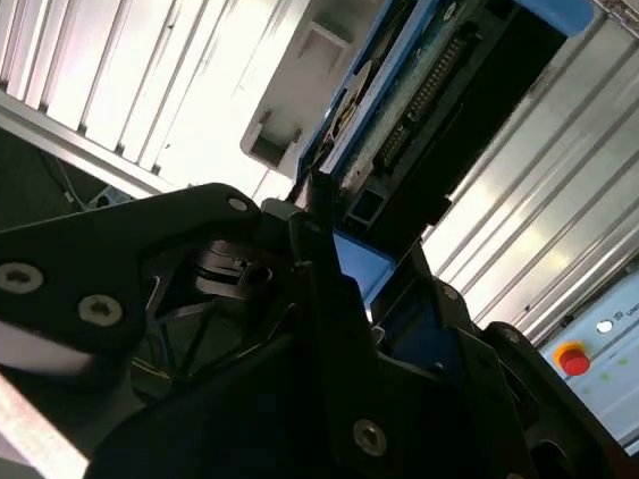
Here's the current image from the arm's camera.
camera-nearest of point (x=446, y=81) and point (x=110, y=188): point (x=446, y=81)
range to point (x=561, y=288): 19.9 inches
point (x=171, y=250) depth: 3.5 inches
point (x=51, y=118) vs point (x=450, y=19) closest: point (x=450, y=19)
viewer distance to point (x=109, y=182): 18.8 inches
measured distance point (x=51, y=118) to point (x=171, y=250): 17.7 inches
